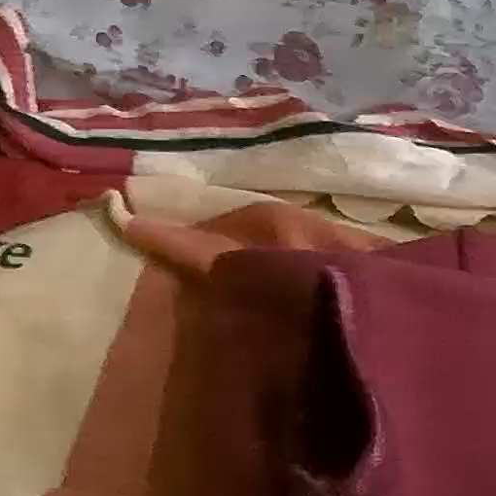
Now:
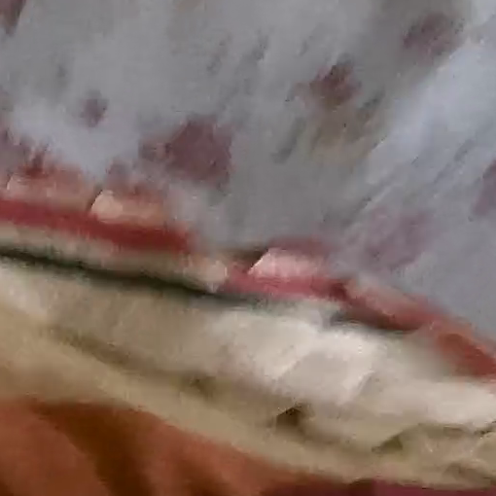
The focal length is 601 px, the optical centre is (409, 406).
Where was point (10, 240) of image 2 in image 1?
[170, 137]
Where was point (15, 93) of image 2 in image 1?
[159, 45]
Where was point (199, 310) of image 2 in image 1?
[318, 138]
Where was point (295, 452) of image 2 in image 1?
[410, 234]
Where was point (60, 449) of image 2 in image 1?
[219, 237]
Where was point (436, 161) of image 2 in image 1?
[468, 23]
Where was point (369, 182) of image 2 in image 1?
[422, 48]
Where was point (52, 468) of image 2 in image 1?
[212, 246]
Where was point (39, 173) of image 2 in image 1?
[184, 96]
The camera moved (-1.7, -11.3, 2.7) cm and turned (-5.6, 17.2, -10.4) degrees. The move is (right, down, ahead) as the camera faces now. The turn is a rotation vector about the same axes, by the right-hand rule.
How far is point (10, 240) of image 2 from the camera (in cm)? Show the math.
Match in image 1: (170, 137)
Lens distortion: too large to triangulate
Depth by eye ≈ 15.8 cm
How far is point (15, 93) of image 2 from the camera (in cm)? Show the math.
Match in image 1: (159, 45)
Lens distortion: too large to triangulate
Depth by eye ≈ 14.4 cm
